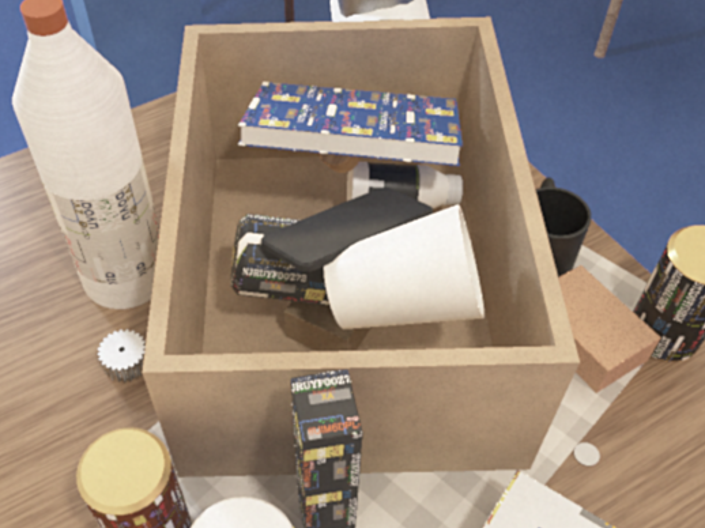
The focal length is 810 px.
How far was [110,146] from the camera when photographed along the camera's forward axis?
645 mm

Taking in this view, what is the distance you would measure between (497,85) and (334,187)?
225 mm

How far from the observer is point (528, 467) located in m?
0.693

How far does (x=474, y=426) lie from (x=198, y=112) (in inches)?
15.37

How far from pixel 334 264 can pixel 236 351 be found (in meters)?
0.176

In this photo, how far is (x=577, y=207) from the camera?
2.621 ft

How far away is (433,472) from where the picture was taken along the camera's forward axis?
692mm

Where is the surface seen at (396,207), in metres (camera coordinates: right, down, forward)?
(0.037, -0.048, 0.701)

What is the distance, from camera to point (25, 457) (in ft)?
2.258

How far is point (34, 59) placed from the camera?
594 mm

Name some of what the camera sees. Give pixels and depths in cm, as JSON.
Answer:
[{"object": "cup", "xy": [407, 275], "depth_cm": 61.0}, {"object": "phone", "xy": [342, 227], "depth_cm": 67.3}, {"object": "coin", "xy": [587, 455], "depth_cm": 70.6}]

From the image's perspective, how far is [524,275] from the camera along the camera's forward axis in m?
0.652

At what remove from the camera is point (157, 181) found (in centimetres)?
90.4

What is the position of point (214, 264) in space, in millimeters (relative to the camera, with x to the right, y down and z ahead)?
(-142, 1, 826)
